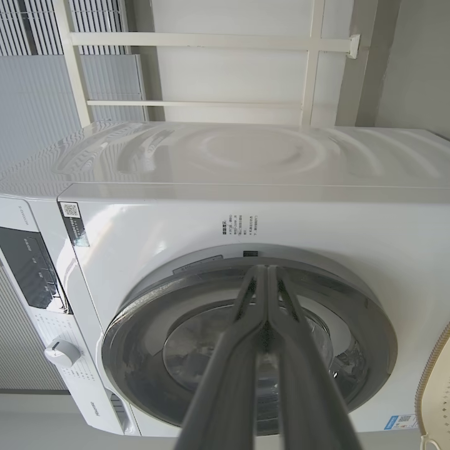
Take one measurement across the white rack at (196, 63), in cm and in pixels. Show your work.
True span ≈ 72.8 cm
Endpoints: (66, 63), (317, 63)
Apparent span = 317 - 66 = 251 px
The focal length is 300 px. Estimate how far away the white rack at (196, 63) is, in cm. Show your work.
Distance = focal length · true span / apparent span = 300 · 72.8 / 251 = 87.0 cm
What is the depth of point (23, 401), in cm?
163.3
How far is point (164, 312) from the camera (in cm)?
41.6
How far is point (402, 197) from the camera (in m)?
0.378
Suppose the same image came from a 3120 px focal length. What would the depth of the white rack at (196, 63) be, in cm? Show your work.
Distance = focal length · true span / apparent span = 3120 · 72.8 / 251 = 904.9 cm
